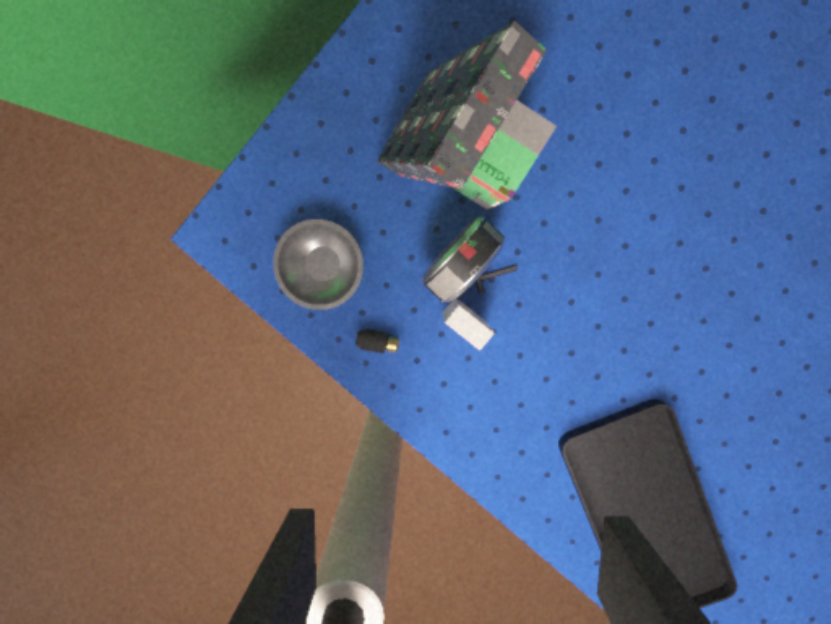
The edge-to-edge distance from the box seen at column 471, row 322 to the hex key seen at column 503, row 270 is 1.9 cm.
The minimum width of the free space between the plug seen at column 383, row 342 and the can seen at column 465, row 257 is 6.5 cm.
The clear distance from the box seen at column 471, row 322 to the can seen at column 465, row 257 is 0.8 cm.
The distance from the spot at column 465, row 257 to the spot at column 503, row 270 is 9.3 cm.
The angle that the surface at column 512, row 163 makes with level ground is 0 degrees.
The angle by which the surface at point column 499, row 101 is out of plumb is 72 degrees.
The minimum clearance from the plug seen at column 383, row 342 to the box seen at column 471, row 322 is 5.2 cm.
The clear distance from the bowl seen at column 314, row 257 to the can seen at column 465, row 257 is 6.0 cm.
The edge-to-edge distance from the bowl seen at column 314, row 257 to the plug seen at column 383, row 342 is 3.5 cm.
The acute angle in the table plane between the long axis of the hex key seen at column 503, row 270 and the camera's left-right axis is 17 degrees.
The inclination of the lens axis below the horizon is 81 degrees.
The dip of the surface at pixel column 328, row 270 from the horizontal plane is 2 degrees.
